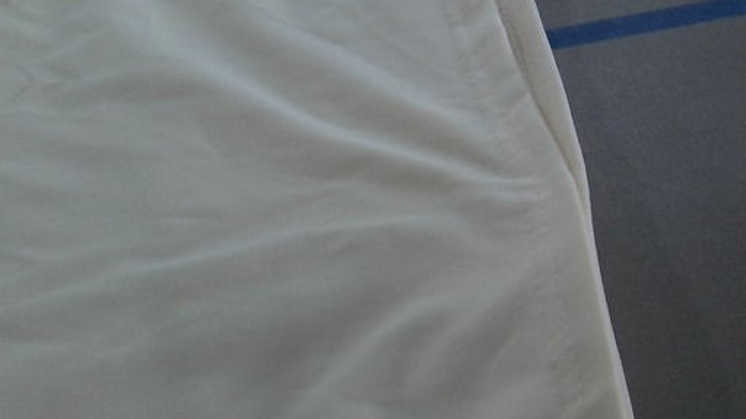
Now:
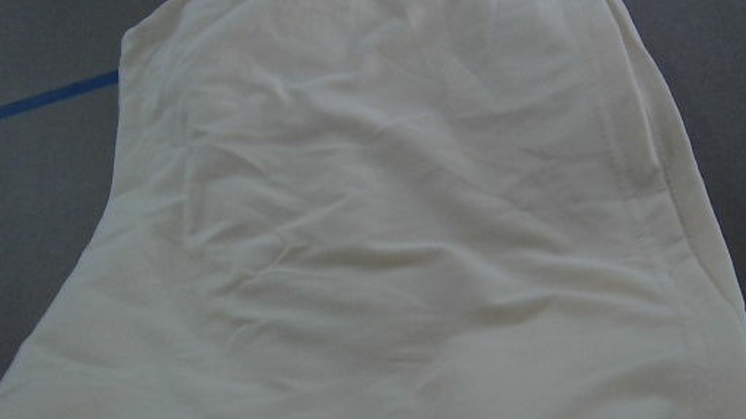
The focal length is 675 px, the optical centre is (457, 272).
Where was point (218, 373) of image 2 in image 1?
out of view
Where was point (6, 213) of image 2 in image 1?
out of view
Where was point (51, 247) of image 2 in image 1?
out of view
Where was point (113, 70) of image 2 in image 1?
out of view
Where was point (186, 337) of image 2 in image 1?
out of view
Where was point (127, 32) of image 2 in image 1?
out of view
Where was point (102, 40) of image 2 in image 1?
out of view
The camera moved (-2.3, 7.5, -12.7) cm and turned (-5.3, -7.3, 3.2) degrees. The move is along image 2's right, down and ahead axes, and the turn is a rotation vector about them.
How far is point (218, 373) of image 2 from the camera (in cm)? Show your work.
Match in image 1: out of view, so can't triangulate
Depth by eye ≈ 33.3 cm
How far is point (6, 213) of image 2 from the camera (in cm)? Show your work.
Match in image 1: out of view, so can't triangulate
Depth by eye ≈ 40.7 cm
